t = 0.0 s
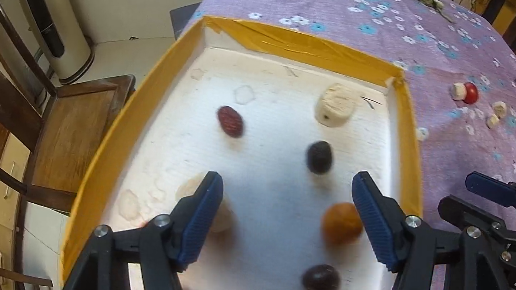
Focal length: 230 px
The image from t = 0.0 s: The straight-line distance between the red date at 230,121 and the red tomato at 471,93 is 32cm.
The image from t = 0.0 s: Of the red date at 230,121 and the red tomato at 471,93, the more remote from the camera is the red tomato.
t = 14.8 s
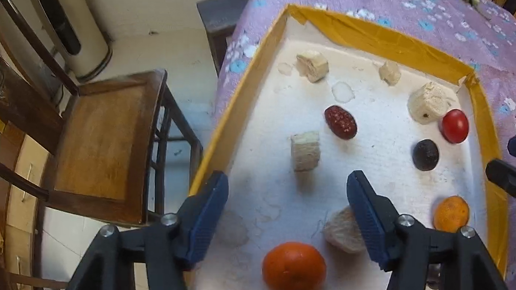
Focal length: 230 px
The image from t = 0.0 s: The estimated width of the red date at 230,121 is 2cm.
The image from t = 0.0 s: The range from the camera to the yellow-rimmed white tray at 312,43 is 23cm.
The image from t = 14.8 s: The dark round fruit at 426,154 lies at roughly 15cm from the camera.
